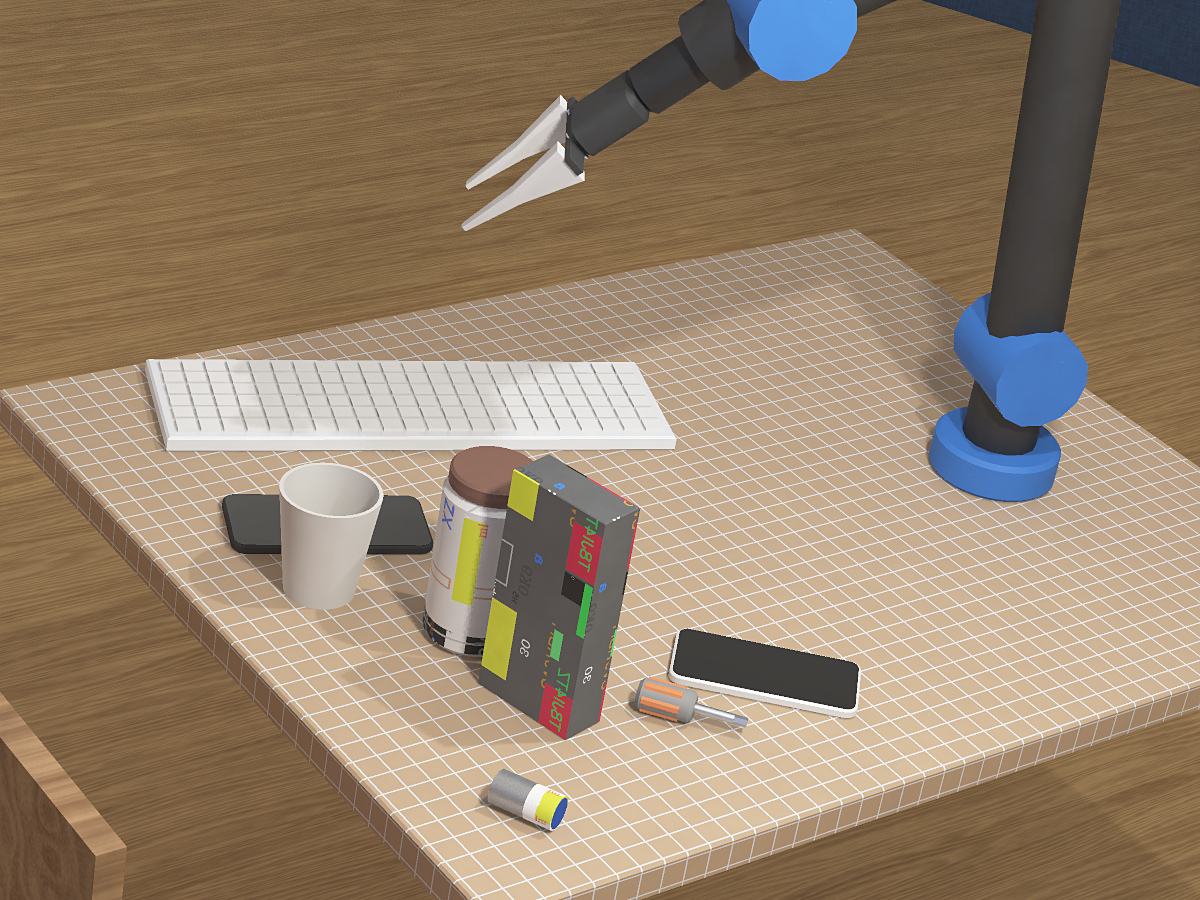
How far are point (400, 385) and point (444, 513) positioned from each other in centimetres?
36.6

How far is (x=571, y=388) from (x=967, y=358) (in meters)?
0.340

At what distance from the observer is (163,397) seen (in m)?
2.435

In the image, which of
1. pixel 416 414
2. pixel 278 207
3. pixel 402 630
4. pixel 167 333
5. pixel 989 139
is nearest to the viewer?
pixel 402 630

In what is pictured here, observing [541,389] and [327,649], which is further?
[541,389]

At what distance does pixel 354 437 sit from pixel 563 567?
1.318 ft

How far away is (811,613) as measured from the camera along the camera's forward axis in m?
2.331

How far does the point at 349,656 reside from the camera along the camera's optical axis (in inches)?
85.88

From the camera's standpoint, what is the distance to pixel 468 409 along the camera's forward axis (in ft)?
8.171

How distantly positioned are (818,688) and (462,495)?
12.37 inches

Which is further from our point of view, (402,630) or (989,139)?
(989,139)

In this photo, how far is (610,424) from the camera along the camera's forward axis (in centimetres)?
250.6

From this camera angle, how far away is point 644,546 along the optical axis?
7.803 feet

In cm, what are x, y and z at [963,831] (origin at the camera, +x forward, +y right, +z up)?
(316.8, 39.0, -40.9)

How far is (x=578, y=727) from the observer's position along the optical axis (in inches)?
84.17

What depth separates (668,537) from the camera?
2.396 m

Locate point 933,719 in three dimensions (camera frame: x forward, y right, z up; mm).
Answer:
(2230, 252, -203)
